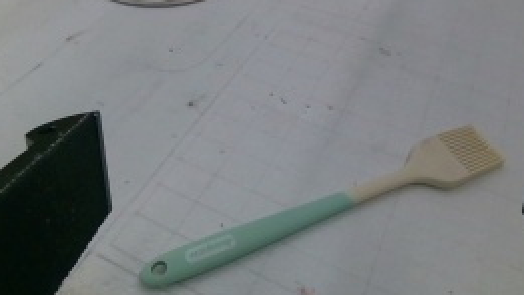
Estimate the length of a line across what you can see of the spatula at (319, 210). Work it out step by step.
Real size ~ 20.3 cm
Endpoints: (141, 282), (486, 144)
Apparent size = sqrt((486 - 141)**2 + (282 - 144)**2) = 372 px
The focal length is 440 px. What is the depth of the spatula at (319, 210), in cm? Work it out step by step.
Distance from the camera = focal length * real size / apparent size = 440 * 20.3 / 372 = 24.0 cm
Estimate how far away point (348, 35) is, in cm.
33.5
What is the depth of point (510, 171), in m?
0.248
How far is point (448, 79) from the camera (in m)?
0.302
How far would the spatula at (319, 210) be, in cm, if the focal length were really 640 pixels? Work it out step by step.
Distance from the camera = focal length * real size / apparent size = 640 * 20.3 / 372 = 34.9 cm
